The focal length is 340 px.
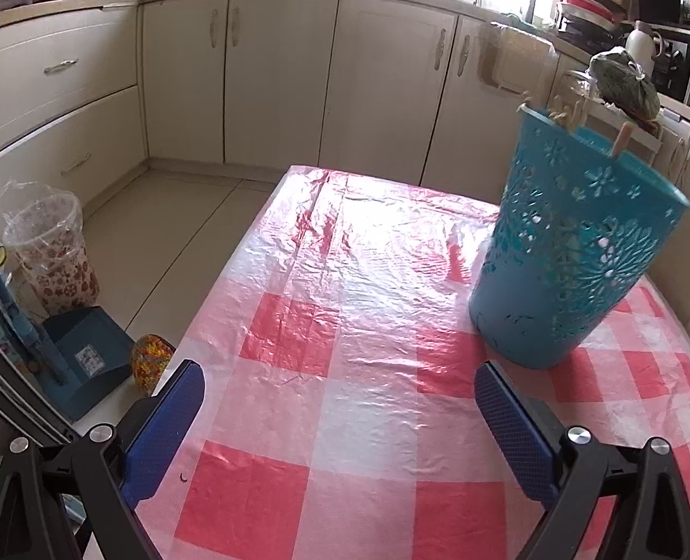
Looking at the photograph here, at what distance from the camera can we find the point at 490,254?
0.723ft

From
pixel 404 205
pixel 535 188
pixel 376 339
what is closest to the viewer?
pixel 535 188

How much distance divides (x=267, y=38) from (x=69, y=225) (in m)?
0.811

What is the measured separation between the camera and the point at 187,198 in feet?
3.627

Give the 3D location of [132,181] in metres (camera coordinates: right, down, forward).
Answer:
(-0.869, -0.396, 1.142)

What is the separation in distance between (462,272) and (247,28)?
41.66 inches

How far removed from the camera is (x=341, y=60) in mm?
901

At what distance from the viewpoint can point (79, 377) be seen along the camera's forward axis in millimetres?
530

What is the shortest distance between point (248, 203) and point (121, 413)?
0.812m

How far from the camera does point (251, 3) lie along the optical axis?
774mm

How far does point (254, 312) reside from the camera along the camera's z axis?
21.7 centimetres

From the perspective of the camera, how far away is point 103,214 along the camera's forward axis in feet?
3.197

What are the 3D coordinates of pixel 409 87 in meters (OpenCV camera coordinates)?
(0.209, -0.609, 0.932)

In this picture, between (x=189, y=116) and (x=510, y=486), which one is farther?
(x=189, y=116)

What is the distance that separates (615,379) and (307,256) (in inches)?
11.50

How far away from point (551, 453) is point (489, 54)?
108.8 cm

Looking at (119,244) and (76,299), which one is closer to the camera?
(76,299)

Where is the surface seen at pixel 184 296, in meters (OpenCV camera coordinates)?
(-0.404, 0.045, 0.785)

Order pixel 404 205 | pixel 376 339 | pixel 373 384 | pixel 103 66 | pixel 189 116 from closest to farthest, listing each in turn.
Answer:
pixel 373 384, pixel 376 339, pixel 404 205, pixel 103 66, pixel 189 116

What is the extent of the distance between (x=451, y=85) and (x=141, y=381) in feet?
3.753

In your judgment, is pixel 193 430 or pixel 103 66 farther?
pixel 103 66

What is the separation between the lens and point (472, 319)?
0.245 metres

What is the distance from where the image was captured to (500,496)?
0.474ft
